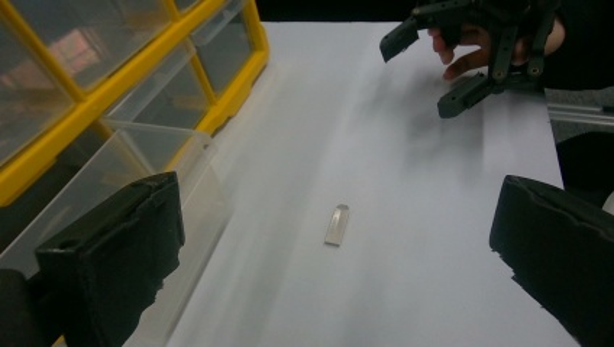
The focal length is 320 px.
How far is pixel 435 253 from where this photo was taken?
23.6 cm

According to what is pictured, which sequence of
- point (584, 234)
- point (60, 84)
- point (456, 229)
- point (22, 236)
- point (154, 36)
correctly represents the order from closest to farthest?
point (584, 234)
point (22, 236)
point (60, 84)
point (456, 229)
point (154, 36)

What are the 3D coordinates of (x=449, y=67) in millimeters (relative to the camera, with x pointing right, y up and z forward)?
(158, 118, 347)

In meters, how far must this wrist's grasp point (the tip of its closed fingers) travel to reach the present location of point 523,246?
0.058

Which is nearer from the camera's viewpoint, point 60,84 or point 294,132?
point 60,84

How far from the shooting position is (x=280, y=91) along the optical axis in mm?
400

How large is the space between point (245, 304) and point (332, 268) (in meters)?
0.070

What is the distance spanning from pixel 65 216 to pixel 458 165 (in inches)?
11.96

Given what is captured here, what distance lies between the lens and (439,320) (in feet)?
0.677

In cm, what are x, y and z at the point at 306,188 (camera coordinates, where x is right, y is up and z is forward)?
(-0.1, -1.4, 29.4)

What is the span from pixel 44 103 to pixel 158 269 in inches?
7.54

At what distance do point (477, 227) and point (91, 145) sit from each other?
303 millimetres

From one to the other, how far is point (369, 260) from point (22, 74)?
0.843 feet

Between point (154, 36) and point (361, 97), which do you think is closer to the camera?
point (154, 36)

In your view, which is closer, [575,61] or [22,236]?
[22,236]

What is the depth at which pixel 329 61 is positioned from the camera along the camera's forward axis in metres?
0.430

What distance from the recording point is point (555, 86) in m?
0.334

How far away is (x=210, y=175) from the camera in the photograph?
231 millimetres

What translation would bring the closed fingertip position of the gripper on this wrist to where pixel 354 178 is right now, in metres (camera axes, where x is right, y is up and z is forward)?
(0.034, 0.003, 0.180)

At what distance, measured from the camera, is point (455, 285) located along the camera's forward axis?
219 mm

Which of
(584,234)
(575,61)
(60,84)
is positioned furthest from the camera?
(575,61)

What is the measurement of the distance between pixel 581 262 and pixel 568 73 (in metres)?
0.350

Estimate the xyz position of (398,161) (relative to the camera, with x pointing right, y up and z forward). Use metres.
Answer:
(0.087, 0.012, 0.299)

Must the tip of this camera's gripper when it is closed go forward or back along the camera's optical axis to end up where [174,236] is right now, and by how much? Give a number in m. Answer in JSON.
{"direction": "back", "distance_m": 0.030}

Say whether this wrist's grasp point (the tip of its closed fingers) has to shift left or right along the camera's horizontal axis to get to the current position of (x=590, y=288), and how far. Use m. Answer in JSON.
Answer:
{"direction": "right", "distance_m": 0.047}

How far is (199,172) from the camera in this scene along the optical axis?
7.77 inches

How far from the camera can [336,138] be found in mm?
332
